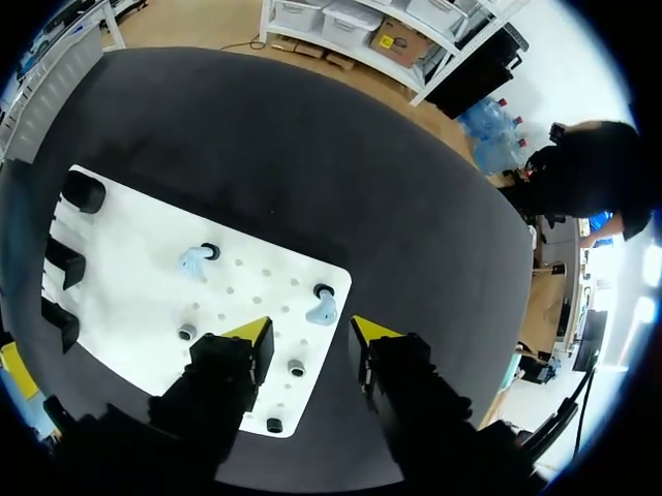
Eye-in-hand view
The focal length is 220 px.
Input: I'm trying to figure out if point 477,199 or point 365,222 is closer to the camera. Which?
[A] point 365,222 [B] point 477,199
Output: A
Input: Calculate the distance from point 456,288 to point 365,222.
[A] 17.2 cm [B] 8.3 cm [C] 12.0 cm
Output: C
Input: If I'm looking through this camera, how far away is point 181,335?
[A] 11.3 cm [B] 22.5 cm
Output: A
